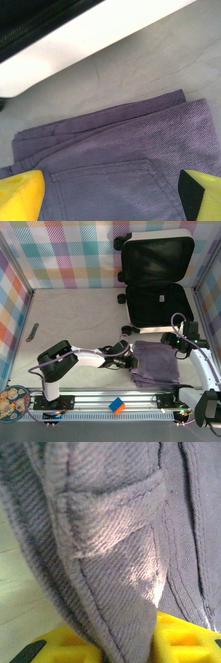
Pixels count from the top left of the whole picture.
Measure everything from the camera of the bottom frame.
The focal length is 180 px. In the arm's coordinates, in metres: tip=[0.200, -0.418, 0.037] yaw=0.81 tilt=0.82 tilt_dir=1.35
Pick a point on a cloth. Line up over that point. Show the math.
Cloth: at (122, 534)
Spot straight below the gripper: (126, 619)
Offset right in the picture ≈ -0.025 m
Offset up in the picture ≈ 0.044 m
Picture right, in the arm's axes = (cos(yaw), sin(yaw)) = (cos(0.81), sin(0.81)) = (0.689, 0.724)
Picture up, in the arm's axes = (-sin(yaw), cos(yaw)) = (-0.724, 0.689)
Move = offset right × picture right + offset up × picture up = -0.025 × (0.689, 0.724) + 0.044 × (-0.724, 0.689) = (-0.049, 0.012) m
Target = tip + move = (0.200, -0.418) + (-0.049, 0.012) = (0.151, -0.406) m
Length of the move = √((-0.049)² + 0.012²) = 0.050 m
Lined up before moving (within 0.02 m)? 0.050 ≥ 0.02, so no
